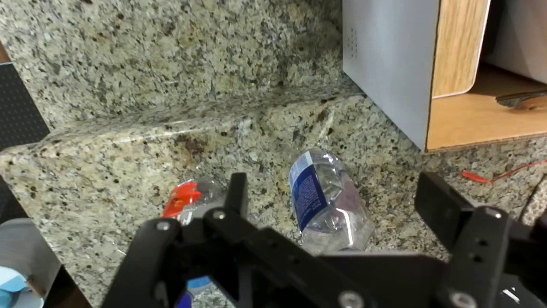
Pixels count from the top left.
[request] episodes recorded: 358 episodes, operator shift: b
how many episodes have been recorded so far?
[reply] 358 episodes have been recorded.
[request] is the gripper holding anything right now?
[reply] it doesn't look like it's gripping anything, with its black jaws spread apart.
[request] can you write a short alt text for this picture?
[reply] a black robot gripper reaches over a speckled stone counter with clear plastic bottles and an open box on it.
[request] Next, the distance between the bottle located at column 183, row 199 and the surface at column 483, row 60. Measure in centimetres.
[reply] 38.9 cm
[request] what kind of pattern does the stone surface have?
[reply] it's speckled with beige, grey, brown and black flecks.
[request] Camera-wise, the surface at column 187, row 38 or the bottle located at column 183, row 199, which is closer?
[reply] the bottle located at column 183, row 199
